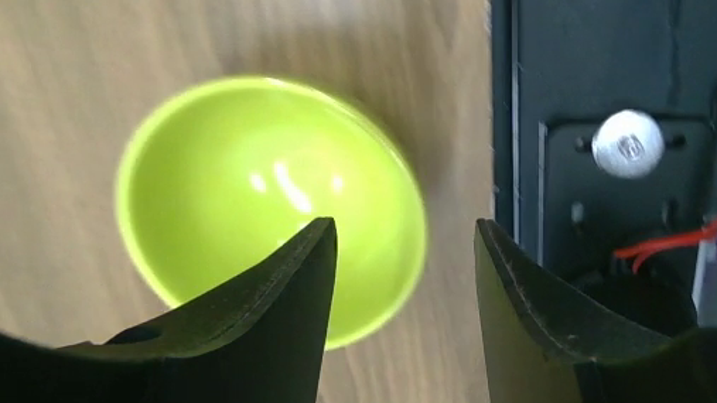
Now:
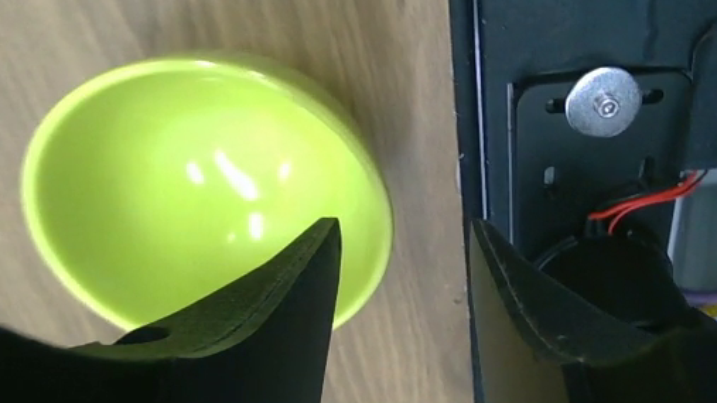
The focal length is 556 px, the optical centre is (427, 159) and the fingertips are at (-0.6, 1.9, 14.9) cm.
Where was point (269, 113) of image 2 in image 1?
[326, 132]
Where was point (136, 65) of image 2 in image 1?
[216, 83]
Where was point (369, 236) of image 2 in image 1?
[403, 255]
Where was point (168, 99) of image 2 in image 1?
[240, 115]
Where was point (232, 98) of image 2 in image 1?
[295, 116]
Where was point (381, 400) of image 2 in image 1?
out of view
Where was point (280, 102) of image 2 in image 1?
[336, 121]
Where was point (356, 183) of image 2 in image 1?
[396, 202]
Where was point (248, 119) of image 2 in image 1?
[307, 139]
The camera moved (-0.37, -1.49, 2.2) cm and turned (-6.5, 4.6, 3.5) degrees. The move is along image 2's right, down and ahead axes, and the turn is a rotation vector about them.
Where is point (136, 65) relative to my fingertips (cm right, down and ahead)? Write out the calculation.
In image 1: (216, 83)
Lens distortion: small
Without the rotation = (216, 83) rotated by (6.5, -4.6, -3.5) degrees = (151, 29)
Parallax in y = 29 − 65 = -36 px
Pixels from centre = 29 − 159 = -130 px
Depth = (focal length × move down − pixels from centre × move ahead) ÷ parallax = (556 × (-1.49) − (-130) × 2.2) ÷ (-36) = (-828.44 − (-286)) ÷ (-36) = -542.44 ÷ (-36) = 15.1 cm
Right of the camera = (x − centre x) × depth ÷ focal length = (136 − 427) × 15.1 ÷ 556 = -7.9 cm
Down from the camera = (y − centre y) × depth ÷ focal length = (65 − 159) × 15.1 ÷ 556 = -2.6 cm
Offset = (right, down, depth) − fingertips = (-7.9, -2.6, 15.1) − (-0.6, 1.9, 14.9) = (-7.3, -4.5, 0.2) cm
Is that point where the fingertips would close? no
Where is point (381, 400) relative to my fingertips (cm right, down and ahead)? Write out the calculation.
In image 1: out of view, so can't triangulate
Depth ≈ 30.5 cm
Right of the camera = (x − centre x) × depth ÷ focal length = (381 − 427) × 30.5 ÷ 556 = -2.5 cm
Down from the camera = (y − centre y) × depth ÷ focal length = (400 − 159) × 30.5 ÷ 556 = 13.2 cm
Offset = (right, down, depth) − fingertips = (-2.5, 13.2, 30.5) − (-0.6, 1.9, 14.9) = (-1.9, 11.3, 15.6) cm
Is that point where the fingertips would close? no
